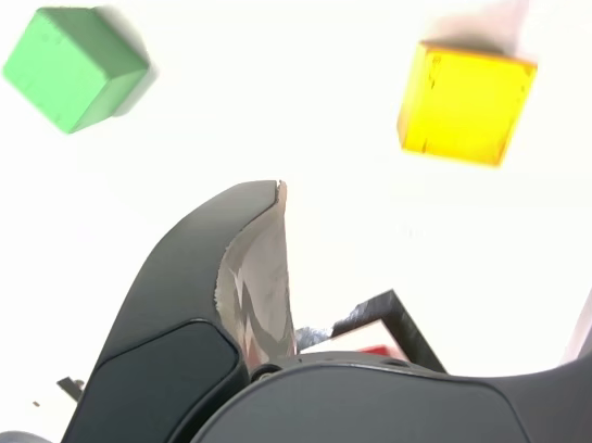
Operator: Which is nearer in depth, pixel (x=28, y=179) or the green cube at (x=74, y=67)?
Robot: the green cube at (x=74, y=67)
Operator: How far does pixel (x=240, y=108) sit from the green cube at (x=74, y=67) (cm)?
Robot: about 8 centimetres
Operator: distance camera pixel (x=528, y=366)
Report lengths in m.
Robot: about 0.26 metres
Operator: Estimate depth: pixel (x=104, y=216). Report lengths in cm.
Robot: about 26 centimetres
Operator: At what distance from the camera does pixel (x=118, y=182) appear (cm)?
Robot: about 25 centimetres
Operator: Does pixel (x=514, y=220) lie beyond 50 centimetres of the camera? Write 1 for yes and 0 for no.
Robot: 0
